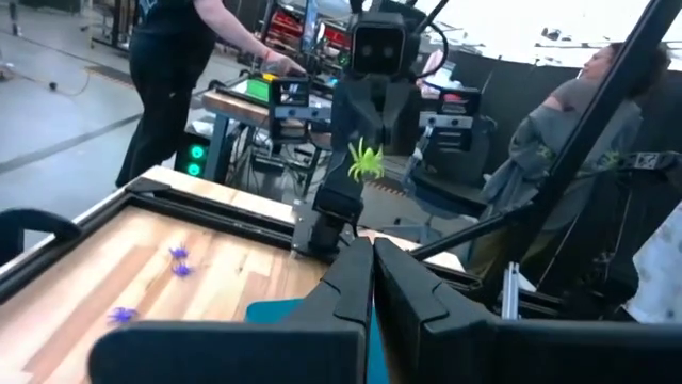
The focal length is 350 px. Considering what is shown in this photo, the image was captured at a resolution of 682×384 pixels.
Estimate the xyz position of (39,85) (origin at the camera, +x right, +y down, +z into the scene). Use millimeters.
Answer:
(-2908, -1044, 3275)

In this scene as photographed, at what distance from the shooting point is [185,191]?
70.0 centimetres

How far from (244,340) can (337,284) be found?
0.04 m

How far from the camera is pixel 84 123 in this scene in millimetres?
2935

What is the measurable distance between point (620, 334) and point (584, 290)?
89.5 centimetres

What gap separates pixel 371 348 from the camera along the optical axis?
0.48m

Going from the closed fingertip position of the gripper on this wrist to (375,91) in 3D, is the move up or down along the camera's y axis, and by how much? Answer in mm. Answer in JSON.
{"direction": "up", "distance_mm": 111}

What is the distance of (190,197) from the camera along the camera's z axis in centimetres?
68.3

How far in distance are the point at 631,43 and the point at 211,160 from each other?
64.78 inches

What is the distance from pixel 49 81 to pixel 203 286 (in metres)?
4.21

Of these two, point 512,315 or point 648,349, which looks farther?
point 512,315

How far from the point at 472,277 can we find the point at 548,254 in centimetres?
219.5

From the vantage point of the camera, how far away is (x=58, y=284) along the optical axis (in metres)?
0.43

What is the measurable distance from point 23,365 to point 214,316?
0.19 meters

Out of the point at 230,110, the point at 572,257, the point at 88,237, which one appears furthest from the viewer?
the point at 572,257

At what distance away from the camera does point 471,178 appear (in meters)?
2.62

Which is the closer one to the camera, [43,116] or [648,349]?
[648,349]

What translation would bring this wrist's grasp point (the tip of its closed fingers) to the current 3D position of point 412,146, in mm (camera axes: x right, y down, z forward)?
(51, -61, 193)

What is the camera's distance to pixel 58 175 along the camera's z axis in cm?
215.9

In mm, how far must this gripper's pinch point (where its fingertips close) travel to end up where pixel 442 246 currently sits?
604

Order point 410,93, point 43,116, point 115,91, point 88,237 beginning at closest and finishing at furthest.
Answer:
point 410,93 < point 88,237 < point 43,116 < point 115,91

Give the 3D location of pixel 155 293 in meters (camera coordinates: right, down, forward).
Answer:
(-0.257, 0.135, 0.469)

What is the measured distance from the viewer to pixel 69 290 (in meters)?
0.43

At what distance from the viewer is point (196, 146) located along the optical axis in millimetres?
2069

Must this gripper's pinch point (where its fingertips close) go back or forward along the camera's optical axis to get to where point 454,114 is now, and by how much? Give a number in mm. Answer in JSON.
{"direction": "forward", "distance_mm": 205}

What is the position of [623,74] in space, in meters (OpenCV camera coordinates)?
(0.448, -0.192, 0.544)

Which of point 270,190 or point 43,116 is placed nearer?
point 270,190
